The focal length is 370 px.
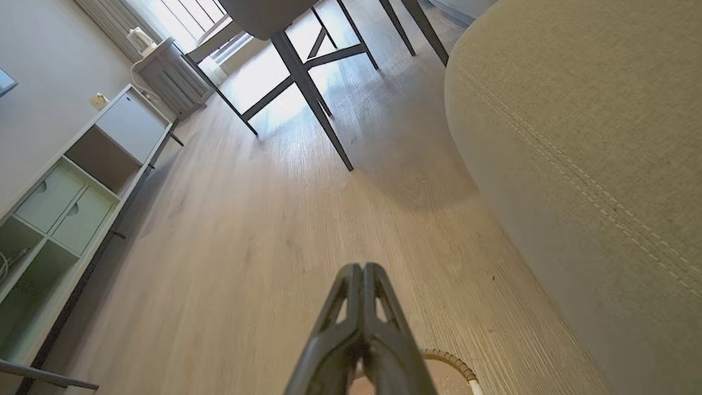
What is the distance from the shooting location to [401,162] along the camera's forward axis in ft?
3.33

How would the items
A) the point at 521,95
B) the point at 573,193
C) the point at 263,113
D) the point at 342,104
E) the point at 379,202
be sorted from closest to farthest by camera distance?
the point at 573,193, the point at 521,95, the point at 379,202, the point at 342,104, the point at 263,113

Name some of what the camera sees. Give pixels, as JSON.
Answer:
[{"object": "basket", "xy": [473, 388]}]

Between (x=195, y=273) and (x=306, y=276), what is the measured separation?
23.22 inches

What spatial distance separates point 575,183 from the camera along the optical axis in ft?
0.84

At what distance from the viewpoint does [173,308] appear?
123.3cm

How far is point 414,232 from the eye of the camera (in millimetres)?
802

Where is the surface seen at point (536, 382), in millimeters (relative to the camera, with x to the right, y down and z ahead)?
(243, 243, 472)

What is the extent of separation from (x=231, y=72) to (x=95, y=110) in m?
1.41

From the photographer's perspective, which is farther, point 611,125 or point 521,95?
point 521,95

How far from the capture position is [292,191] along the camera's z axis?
1.28m

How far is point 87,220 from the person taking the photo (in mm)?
1800

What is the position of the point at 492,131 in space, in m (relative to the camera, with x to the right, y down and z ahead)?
(0.140, -0.064, 0.369)

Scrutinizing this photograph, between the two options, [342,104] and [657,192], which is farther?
[342,104]

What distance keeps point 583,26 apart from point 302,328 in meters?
0.71

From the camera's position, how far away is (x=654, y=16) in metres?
0.26

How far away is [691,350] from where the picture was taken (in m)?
0.19

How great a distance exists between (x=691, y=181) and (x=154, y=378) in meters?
1.22
